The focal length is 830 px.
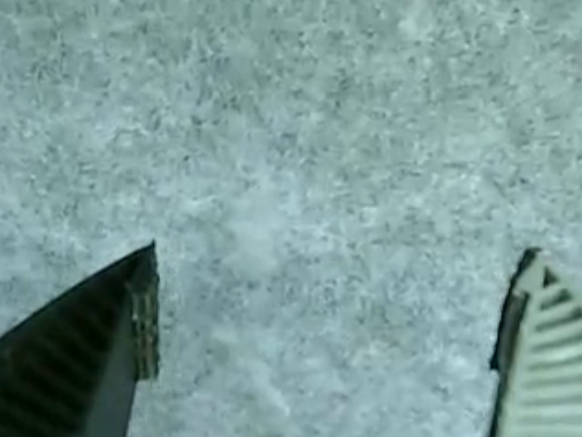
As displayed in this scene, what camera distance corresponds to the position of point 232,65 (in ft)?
0.463

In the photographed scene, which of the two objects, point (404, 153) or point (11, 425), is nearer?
point (11, 425)

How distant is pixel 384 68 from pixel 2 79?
0.066m

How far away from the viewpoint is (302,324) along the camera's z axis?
15.6cm

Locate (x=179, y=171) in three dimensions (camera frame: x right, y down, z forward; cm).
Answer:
(-2.0, -0.8, 14.4)

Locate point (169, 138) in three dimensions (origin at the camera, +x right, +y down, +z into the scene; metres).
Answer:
(-0.021, -0.014, 0.142)

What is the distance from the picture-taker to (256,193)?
5.83 inches

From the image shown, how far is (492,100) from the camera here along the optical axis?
0.497ft

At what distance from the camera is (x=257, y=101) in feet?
0.471

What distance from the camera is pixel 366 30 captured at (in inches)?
5.66

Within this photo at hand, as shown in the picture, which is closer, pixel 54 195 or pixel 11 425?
pixel 11 425

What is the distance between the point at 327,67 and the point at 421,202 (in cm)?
3.1

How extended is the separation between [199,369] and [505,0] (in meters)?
0.086

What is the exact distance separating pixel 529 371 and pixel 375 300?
0.182 ft

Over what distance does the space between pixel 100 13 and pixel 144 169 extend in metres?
0.028

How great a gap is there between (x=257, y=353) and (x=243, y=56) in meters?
0.055

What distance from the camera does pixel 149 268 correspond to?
0.413 feet

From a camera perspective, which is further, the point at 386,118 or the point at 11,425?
the point at 386,118

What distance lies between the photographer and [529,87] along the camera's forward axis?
15.2 centimetres

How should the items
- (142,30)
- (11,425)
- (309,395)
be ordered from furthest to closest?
(309,395) → (142,30) → (11,425)

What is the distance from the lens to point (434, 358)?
0.536ft

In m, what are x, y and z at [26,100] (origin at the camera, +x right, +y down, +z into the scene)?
(-0.044, -0.020, 0.135)

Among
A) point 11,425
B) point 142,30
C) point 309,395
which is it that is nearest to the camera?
point 11,425
